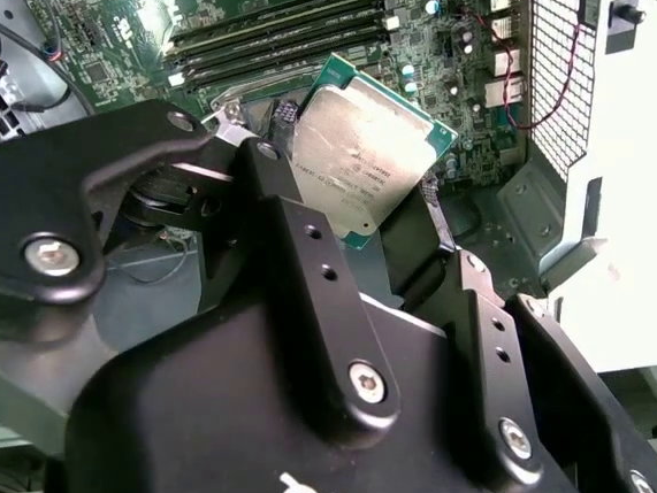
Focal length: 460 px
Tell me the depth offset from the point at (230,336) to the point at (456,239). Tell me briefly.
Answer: The point at (456,239) is 0.27 m farther back.
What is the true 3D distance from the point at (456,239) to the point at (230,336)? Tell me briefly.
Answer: ~0.29 m
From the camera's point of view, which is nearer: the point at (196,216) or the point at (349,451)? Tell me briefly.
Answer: The closer one is the point at (349,451).
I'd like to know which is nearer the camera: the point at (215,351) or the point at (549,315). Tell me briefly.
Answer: The point at (215,351) sits closer.
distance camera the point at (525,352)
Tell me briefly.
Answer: Roughly 0.12 m.
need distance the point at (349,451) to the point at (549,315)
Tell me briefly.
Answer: Estimated: 0.09 m.
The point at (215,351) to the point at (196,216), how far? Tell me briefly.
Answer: That's roughly 0.05 m.
